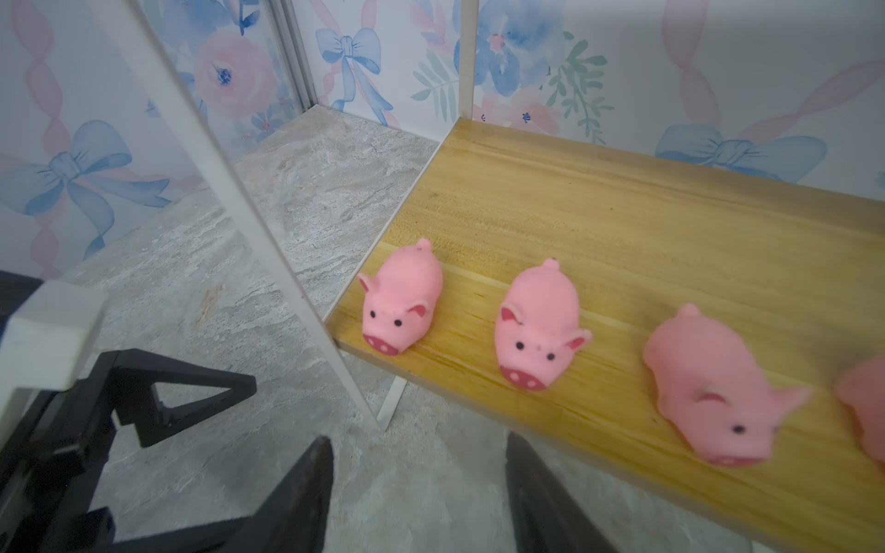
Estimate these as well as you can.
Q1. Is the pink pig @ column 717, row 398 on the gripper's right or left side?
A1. right

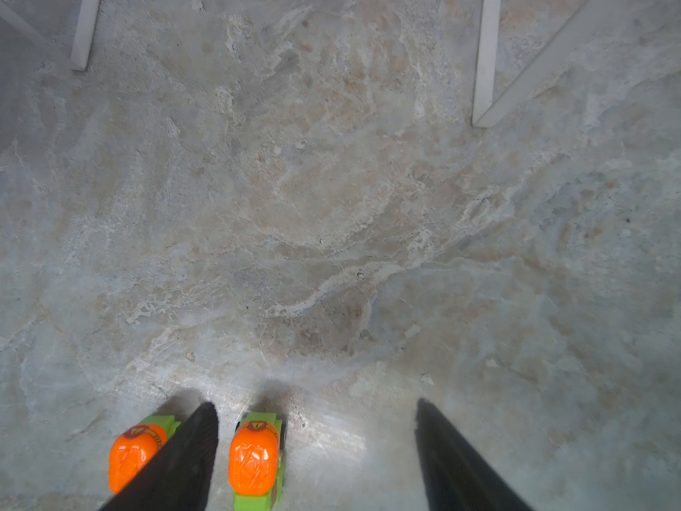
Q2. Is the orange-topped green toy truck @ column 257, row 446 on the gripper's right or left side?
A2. left

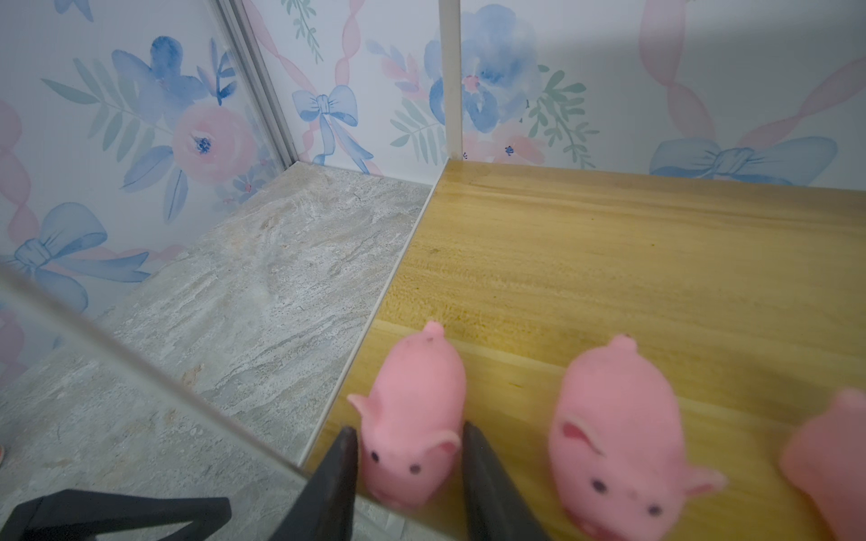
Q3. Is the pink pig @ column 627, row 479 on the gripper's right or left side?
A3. right

